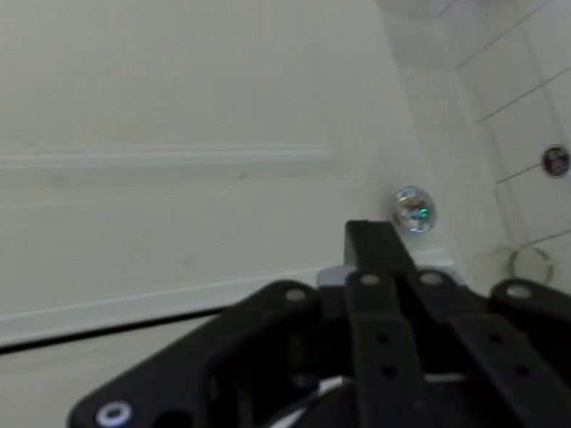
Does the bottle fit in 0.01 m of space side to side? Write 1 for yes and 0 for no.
I can't see the bottle here.

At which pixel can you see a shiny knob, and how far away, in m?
column 413, row 210, 0.345 m

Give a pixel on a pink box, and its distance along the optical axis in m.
No pink box in view, so I can't say.

